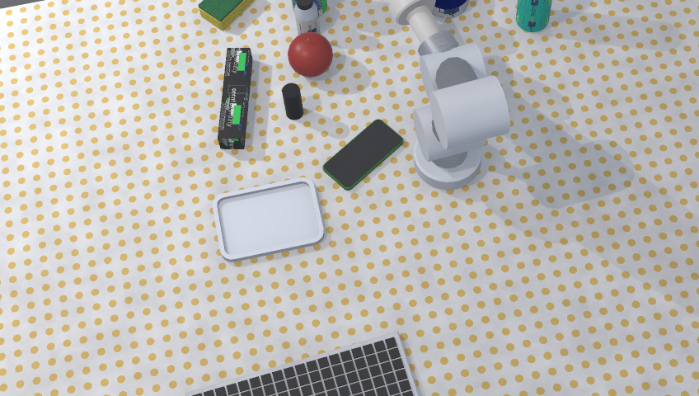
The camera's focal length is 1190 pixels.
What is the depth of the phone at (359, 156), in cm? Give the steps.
Real span ≈ 14.2 cm
Endpoints: (334, 179), (391, 129)
Span in pixels = √((391 − 334)² + (179 − 129)²) = 76 px
Depth = focal length × real span / span in pixels = 1190 × 14.2 / 76 = 222.3 cm
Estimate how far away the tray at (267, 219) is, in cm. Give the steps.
Real span ≈ 17.8 cm
Endpoints: (217, 230), (318, 209)
Span in pixels = √((318 − 217)² + (230 − 209)²) = 103 px
Depth = focal length × real span / span in pixels = 1190 × 17.8 / 103 = 205.7 cm
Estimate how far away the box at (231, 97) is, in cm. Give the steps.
Real span ≈ 4.8 cm
Endpoints: (222, 97), (248, 99)
Span in pixels = √((248 − 222)² + (99 − 97)²) = 26 px
Depth = focal length × real span / span in pixels = 1190 × 4.8 / 26 = 219.7 cm
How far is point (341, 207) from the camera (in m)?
2.06
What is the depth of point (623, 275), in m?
1.98
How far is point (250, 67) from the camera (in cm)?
219.1
